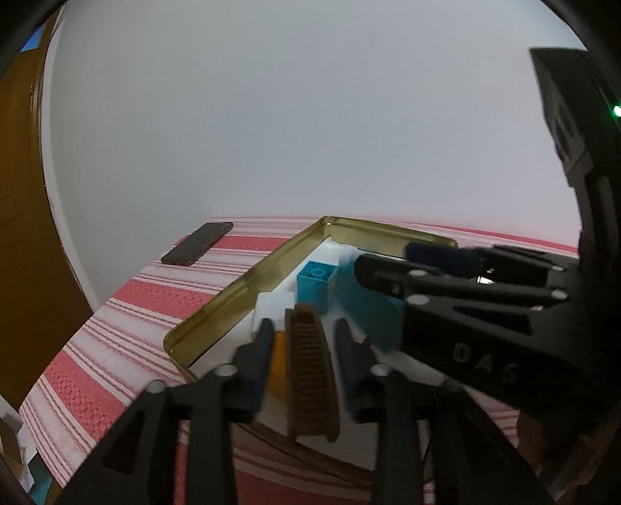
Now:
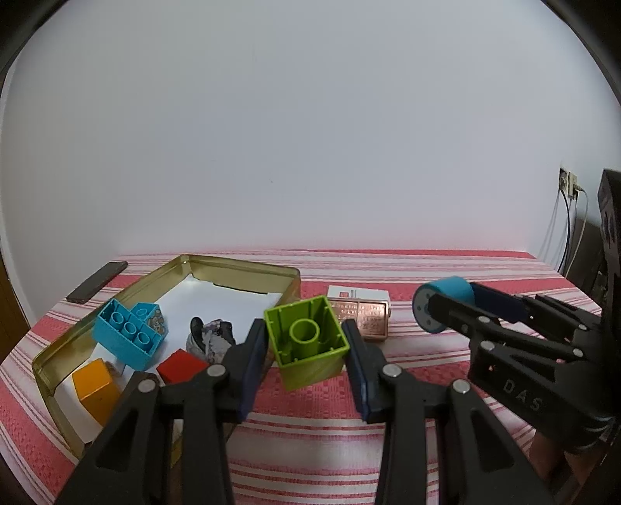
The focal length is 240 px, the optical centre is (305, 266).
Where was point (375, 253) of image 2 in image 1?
[480, 233]
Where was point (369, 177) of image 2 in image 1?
[480, 163]
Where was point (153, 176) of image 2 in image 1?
[264, 137]
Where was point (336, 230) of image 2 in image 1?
[448, 207]
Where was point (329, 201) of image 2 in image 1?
[446, 181]
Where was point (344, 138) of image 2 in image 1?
[462, 125]
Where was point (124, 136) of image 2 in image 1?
[225, 94]
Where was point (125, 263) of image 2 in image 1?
[231, 224]
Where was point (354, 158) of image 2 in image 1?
[469, 144]
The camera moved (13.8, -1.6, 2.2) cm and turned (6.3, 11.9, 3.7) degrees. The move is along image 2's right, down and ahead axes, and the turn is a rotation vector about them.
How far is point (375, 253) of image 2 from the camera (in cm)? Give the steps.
Match in image 1: (480, 233)
Lens distortion: too large to triangulate
Estimated depth ≈ 46.0 cm
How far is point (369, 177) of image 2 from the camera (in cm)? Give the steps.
Match in image 1: (480, 163)
Lens distortion: too large to triangulate
Estimated depth ≈ 42.3 cm
